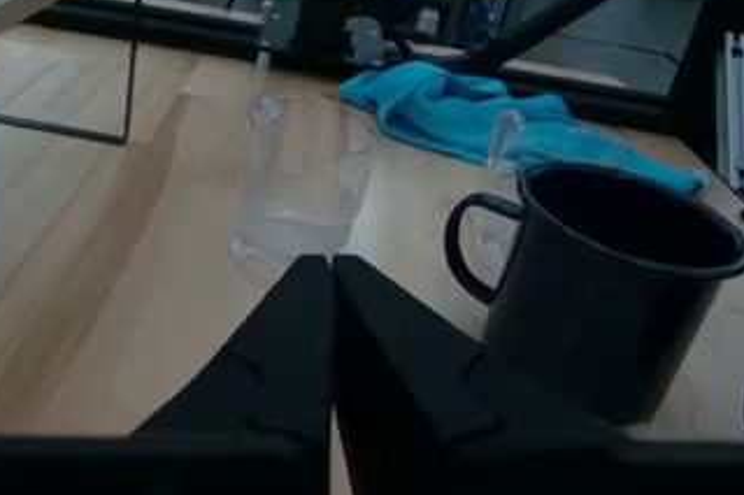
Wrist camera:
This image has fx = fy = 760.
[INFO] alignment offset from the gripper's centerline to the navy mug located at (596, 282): 5.0 inches to the right, 3.8 inches down
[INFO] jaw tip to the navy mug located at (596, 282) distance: 9.6 inches
